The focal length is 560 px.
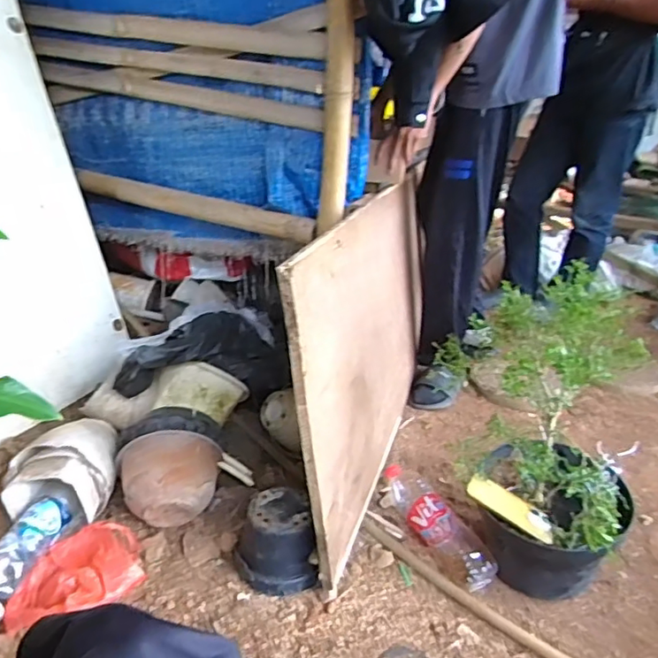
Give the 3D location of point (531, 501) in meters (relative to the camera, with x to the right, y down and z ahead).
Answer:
(0.388, 0.330, 1.077)

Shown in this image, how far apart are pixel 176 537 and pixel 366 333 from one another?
58.5 cm

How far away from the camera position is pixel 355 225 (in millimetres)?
1077

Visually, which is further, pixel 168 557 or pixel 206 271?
pixel 206 271

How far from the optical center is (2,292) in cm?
142.1

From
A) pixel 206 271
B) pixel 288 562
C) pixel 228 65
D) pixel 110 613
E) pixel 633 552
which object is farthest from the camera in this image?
pixel 206 271

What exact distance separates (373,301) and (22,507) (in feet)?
2.81

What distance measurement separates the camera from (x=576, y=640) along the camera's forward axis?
975 millimetres

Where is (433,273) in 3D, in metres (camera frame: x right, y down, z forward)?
(0.297, -0.156, 1.586)

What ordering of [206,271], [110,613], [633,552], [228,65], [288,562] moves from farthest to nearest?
[206,271]
[228,65]
[633,552]
[288,562]
[110,613]

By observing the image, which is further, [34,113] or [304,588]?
[34,113]

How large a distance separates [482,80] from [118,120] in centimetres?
103.5

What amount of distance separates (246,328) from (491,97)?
2.694 feet

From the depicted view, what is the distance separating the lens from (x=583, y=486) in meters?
0.98

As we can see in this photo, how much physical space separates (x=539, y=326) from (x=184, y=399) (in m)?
0.77

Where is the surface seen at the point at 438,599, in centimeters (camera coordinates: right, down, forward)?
(20.5, 50.6, 105.0)

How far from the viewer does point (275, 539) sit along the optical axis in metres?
1.02

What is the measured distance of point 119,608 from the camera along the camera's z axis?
443 mm

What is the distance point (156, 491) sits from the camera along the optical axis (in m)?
1.11

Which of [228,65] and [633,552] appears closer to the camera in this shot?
[633,552]

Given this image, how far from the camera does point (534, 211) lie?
2213 mm

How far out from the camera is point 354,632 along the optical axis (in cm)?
97.5

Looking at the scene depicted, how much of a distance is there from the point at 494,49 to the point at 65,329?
1302mm
